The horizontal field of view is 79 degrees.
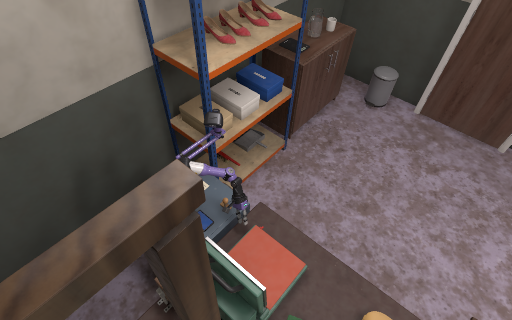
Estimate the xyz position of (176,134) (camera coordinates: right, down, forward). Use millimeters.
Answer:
(-598, -192, 2333)

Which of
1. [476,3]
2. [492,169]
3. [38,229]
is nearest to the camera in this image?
[38,229]

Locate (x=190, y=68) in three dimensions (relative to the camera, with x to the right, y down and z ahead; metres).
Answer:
(-0.340, -0.475, 1.609)

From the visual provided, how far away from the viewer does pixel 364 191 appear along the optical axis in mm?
2645

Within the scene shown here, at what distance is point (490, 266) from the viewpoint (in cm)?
223.6

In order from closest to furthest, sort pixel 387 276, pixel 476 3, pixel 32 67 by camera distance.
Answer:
pixel 32 67 < pixel 387 276 < pixel 476 3

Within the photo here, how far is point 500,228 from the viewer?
2.45 m

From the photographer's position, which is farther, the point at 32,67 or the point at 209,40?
the point at 209,40

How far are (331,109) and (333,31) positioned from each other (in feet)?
2.75

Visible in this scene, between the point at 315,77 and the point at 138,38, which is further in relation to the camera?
the point at 315,77

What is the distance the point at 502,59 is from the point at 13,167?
3.54 meters

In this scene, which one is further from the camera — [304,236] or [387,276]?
[387,276]

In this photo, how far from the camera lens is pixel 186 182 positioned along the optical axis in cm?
37.9

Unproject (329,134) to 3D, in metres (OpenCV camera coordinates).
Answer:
(0.734, -0.255, 3.097)

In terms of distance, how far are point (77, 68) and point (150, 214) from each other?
4.884ft

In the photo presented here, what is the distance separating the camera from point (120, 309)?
77.69 inches

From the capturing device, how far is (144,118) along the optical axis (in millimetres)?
2011

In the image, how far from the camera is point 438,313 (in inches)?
79.31

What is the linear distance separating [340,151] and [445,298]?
1411mm

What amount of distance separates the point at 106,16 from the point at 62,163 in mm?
826

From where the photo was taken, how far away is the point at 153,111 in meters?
2.04

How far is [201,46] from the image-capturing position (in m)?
1.45

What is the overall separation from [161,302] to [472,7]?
3.09 m
